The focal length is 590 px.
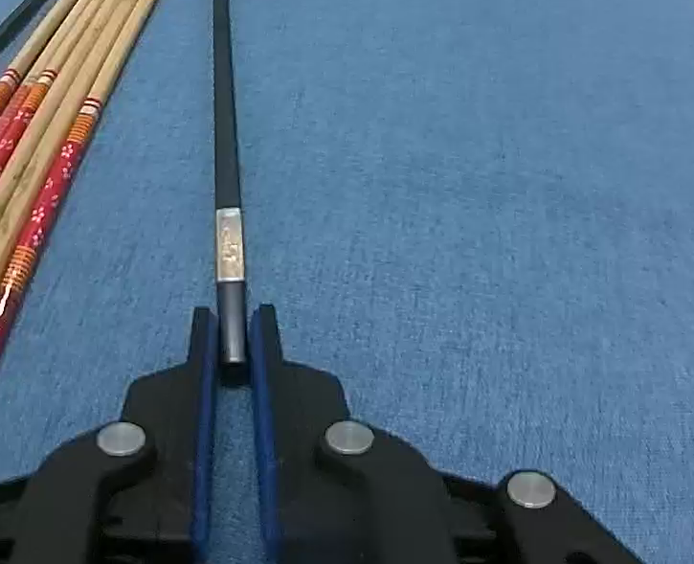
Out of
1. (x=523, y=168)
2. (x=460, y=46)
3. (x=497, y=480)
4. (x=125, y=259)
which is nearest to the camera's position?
(x=497, y=480)

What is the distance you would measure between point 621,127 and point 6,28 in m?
0.221

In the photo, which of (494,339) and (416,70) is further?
(416,70)

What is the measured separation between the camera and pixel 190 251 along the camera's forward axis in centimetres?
13.9

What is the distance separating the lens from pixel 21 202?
13.7 centimetres

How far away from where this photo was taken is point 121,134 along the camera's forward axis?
0.514ft

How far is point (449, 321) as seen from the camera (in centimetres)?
13.4

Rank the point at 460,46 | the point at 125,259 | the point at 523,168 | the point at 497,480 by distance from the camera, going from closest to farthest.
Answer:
the point at 497,480 → the point at 125,259 → the point at 523,168 → the point at 460,46

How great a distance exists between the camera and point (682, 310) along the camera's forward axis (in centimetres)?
13.7

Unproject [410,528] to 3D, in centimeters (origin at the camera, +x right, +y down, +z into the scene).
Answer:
(0.8, 2.8, 6.4)

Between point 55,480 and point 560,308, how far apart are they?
0.114m

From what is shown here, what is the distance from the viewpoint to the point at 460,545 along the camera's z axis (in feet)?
0.227

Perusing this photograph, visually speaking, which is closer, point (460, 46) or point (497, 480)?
point (497, 480)

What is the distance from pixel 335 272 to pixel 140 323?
1.84 inches

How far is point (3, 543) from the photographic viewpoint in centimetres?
5.8

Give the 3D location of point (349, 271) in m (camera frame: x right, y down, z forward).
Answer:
(0.001, -0.002, 0.139)

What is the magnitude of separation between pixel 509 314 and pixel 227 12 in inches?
5.30

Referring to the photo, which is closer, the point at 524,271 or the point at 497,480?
the point at 497,480

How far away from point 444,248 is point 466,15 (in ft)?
0.326

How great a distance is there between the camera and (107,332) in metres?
0.127

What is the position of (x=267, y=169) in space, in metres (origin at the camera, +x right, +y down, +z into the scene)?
(-0.021, -0.030, 0.153)

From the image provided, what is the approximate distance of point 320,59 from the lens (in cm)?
17.5

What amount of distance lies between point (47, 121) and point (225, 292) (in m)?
0.081
